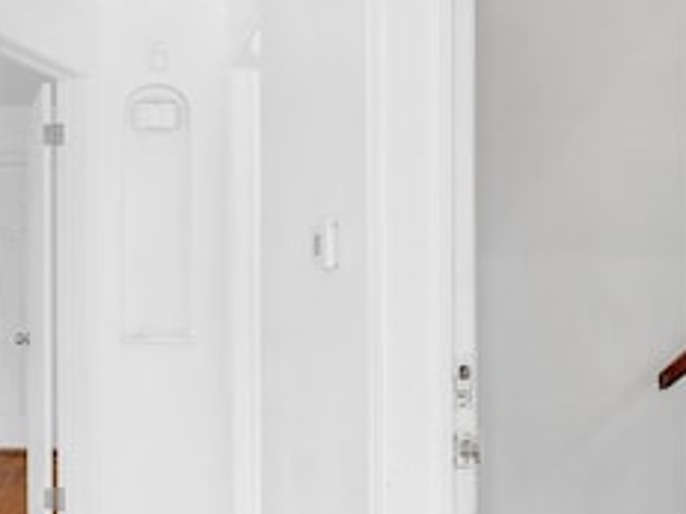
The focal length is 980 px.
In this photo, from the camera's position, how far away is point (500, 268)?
2.97m

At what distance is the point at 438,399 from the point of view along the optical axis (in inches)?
63.0

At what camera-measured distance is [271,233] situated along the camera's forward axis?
2.79m

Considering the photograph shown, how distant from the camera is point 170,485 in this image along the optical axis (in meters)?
3.84

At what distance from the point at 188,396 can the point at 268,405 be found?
1.16m

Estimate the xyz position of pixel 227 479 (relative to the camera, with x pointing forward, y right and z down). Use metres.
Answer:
(3.87, -0.47, 0.89)

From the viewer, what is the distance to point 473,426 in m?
1.62

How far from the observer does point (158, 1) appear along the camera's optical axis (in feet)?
13.0

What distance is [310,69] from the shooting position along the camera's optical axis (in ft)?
7.27

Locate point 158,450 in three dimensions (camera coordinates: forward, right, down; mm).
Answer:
(3844, -742, 773)

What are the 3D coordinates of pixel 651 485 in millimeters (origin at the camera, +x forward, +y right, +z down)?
(2992, 859, 659)

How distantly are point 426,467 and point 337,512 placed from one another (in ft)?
1.37

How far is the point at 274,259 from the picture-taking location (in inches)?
108

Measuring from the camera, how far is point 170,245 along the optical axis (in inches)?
154

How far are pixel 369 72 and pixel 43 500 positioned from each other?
2752 mm
